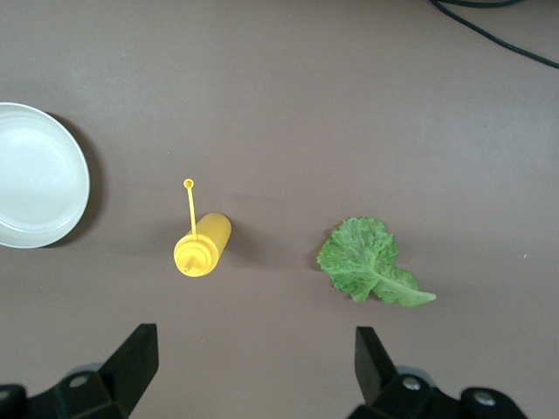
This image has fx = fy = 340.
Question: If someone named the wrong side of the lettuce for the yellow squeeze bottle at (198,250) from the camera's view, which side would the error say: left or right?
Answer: Right.

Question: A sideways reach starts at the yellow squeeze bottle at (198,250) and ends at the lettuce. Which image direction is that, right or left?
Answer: Right.

